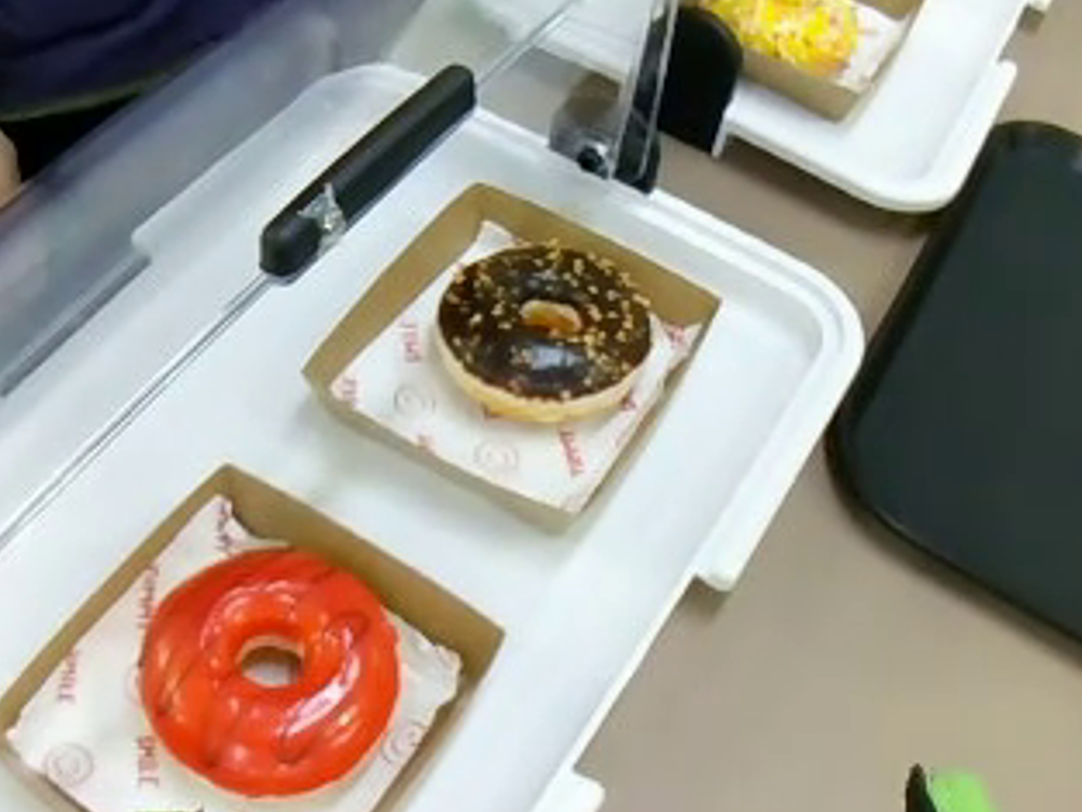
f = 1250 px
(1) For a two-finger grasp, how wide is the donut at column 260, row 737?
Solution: Width-wise, the donut at column 260, row 737 comes in at 0.091m.
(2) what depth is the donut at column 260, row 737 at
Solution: The depth of the donut at column 260, row 737 is 0.406m.
